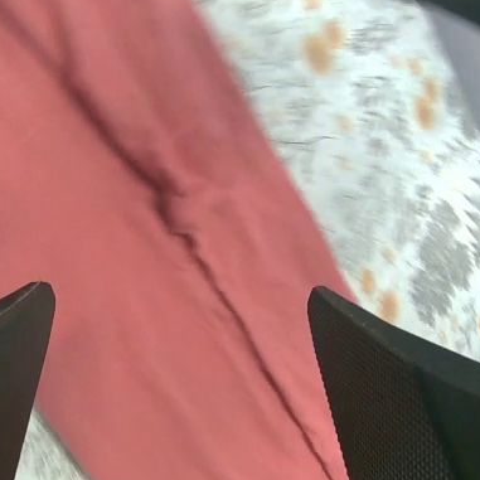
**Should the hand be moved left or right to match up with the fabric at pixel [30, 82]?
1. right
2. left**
2.

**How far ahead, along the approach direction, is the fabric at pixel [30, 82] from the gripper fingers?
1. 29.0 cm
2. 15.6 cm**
2.

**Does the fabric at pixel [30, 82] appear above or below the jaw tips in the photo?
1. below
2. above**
2.

